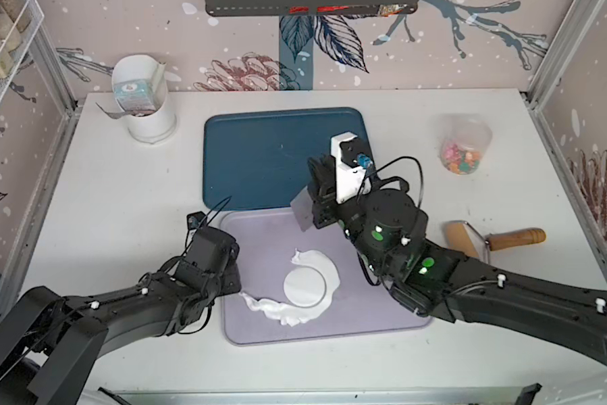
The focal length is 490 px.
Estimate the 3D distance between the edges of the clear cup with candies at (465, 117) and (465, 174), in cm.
12.9
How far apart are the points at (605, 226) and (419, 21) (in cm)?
58.9
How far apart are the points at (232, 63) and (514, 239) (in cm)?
73.1
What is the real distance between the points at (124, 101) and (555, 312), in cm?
88.1
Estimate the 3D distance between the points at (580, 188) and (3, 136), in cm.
125.0
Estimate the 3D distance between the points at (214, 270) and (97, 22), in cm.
66.7
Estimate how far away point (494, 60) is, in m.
1.219
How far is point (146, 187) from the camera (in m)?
1.064
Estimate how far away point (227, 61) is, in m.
1.202
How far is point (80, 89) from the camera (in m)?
1.248
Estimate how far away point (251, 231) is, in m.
0.975
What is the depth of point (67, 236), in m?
0.996
